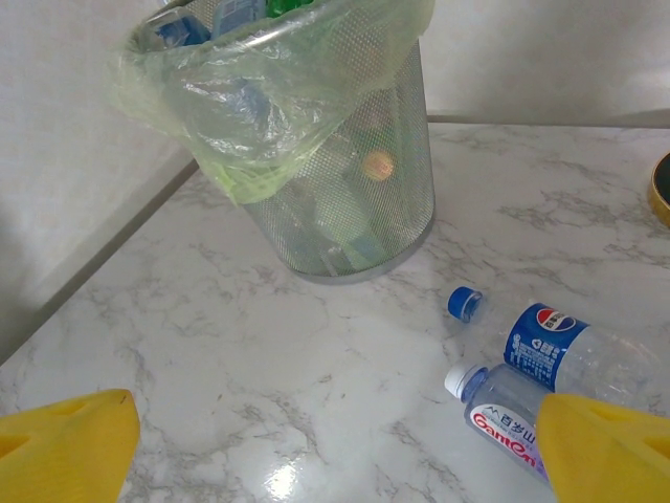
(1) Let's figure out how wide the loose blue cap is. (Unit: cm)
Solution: 2.5
